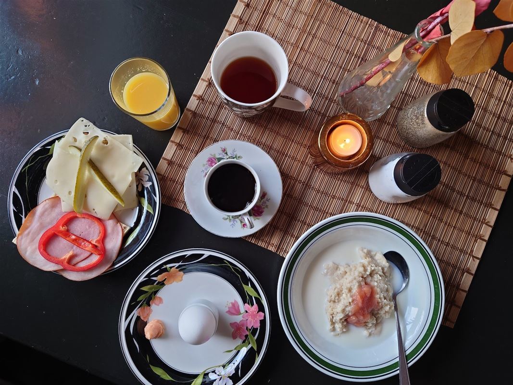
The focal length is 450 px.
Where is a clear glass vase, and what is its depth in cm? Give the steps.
Position in the image: (383, 78)
Endpoints: (344, 110), (438, 25)
Size in the image = sqrt((438 - 344)**2 + (110 - 25)**2) = 127 px
Actual size ~ 15.3 cm
Depth = focal length * actual size / size in the image = 450 * 15.3 / 127 = 54.2 cm
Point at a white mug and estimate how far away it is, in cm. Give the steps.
Position in the image: (269, 57)
Endpoints: (222, 42), (301, 110)
Size in the image = sqrt((301 - 222)**2 + (110 - 42)**2) = 104 px
Actual size ~ 12.7 cm
Depth = focal length * actual size / size in the image = 450 * 12.7 / 104 = 55.0 cm
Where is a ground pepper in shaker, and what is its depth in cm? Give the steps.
Position in the image: (435, 117)
Endpoints: (399, 133), (472, 100)
Size in the image = sqrt((472 - 399)**2 + (133 - 100)**2) = 80 px
Actual size ~ 9.5 cm
Depth = focal length * actual size / size in the image = 450 * 9.5 / 80 = 53.4 cm
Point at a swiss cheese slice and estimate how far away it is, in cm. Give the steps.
Position in the image: (102, 159)
Endpoints: (53, 154), (132, 183)
Size in the image = sqrt((132 - 53)**2 + (183 - 154)**2) = 84 px
Actual size ~ 10.9 cm
Depth = focal length * actual size / size in the image = 450 * 10.9 / 84 = 58.4 cm
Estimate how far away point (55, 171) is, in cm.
57.7
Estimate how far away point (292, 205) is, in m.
0.60
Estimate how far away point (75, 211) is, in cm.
58.6
